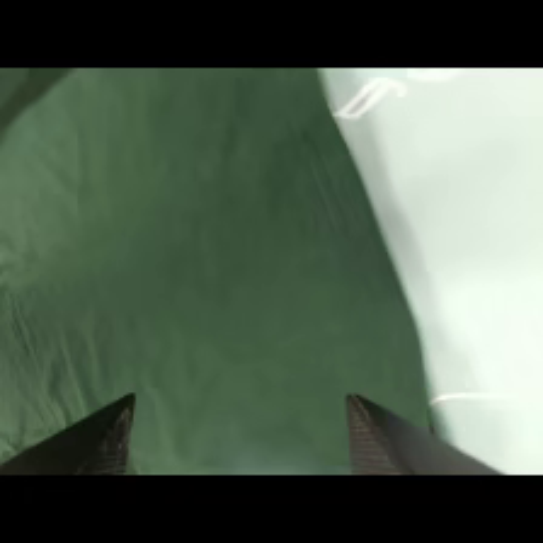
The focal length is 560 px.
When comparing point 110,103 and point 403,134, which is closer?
point 403,134

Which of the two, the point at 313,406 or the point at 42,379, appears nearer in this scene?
the point at 313,406

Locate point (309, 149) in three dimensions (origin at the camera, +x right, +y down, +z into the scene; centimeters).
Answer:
(3.2, -6.6, 24.0)

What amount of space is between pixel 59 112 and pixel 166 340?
0.160 meters

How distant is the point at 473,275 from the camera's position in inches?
8.18

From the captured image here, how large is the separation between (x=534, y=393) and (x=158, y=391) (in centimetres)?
23.8

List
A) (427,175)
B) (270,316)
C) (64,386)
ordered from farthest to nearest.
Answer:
(64,386) → (270,316) → (427,175)

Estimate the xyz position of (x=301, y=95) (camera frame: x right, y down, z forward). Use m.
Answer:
(0.028, -0.087, 0.235)

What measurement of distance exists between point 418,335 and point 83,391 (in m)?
0.297

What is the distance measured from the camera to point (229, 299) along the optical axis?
0.303 m

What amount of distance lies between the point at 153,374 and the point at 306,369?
0.134 m

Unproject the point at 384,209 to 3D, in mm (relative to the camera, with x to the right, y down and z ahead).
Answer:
(60, -37, 225)

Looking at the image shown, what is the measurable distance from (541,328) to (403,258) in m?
0.056

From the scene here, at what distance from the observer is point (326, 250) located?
25.1 centimetres

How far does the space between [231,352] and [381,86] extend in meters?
0.162

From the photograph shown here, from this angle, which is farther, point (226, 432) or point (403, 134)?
point (226, 432)

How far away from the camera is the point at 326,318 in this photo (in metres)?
0.262

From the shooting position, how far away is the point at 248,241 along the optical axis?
11.05 inches

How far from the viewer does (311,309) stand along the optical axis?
0.266m

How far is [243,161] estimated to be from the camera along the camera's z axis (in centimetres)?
26.6

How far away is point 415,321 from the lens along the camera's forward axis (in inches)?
9.08

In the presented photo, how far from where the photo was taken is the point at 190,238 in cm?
30.9

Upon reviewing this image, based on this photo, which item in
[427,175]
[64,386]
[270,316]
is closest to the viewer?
[427,175]
